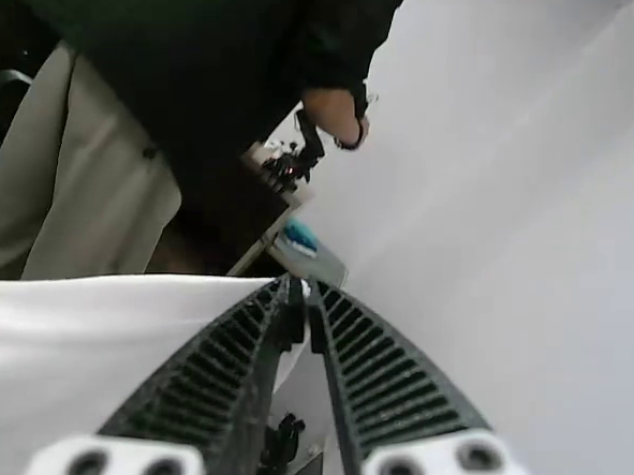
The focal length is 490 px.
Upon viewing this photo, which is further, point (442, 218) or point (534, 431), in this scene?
point (442, 218)

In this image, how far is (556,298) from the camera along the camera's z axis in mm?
1004

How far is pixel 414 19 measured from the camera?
64.49 inches

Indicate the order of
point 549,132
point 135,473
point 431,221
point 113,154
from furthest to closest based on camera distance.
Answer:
1. point 431,221
2. point 549,132
3. point 113,154
4. point 135,473

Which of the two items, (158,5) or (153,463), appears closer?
(153,463)

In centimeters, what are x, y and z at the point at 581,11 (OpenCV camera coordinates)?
(85.7, -73.2, 157.5)

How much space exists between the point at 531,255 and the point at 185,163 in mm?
835

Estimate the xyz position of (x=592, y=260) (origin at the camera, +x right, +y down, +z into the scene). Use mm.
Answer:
(567, 46, 1004)

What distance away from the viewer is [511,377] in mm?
948

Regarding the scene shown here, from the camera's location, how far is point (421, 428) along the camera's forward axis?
0.085 meters

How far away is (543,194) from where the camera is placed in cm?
127.6

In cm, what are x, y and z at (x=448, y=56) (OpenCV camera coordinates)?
(44.4, -61.1, 164.4)

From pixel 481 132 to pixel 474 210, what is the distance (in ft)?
1.158

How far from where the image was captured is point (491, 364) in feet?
3.309

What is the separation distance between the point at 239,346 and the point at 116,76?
0.603 meters

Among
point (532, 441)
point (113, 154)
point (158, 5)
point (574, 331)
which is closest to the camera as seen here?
point (158, 5)

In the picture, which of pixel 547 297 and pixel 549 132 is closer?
pixel 547 297

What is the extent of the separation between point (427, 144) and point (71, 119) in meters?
1.280

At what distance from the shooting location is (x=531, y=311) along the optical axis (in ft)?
3.367

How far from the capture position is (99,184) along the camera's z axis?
2.203ft

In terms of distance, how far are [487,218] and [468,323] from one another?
37.1 cm

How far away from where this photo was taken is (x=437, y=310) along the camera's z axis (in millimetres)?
1270

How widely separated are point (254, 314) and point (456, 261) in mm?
1299
